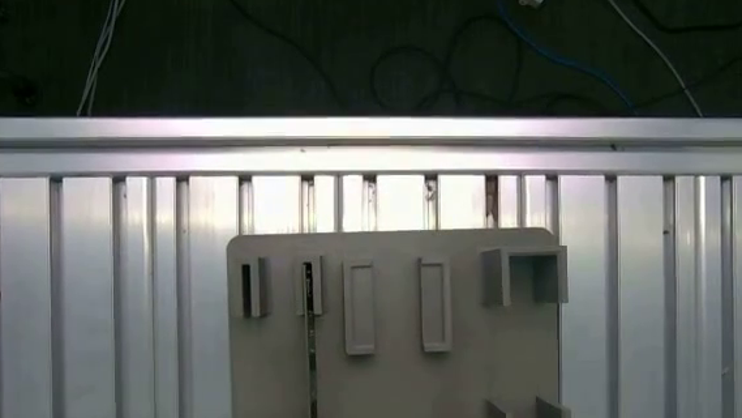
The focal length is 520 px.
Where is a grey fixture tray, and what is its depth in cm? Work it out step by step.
Position in the image: (437, 321)
Edge pixels: (233, 414), (559, 405)
Size in pixels = √((559 - 233)² + (414 - 405)²) = 326 px
Actual size ≈ 19.8 cm
Depth = focal length · actual size / size in pixels = 520 · 19.8 / 326 = 31.6 cm
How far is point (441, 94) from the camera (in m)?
1.16
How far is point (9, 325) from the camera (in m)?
0.32
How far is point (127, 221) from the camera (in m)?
0.33
